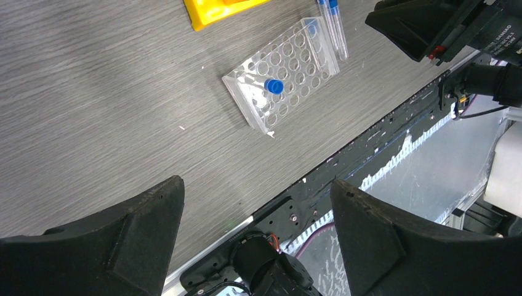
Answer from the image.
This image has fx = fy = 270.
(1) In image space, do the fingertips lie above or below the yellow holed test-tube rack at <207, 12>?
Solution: Below.
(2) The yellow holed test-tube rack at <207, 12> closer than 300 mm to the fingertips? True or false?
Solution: True.
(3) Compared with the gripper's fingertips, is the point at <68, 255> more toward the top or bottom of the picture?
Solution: Bottom.
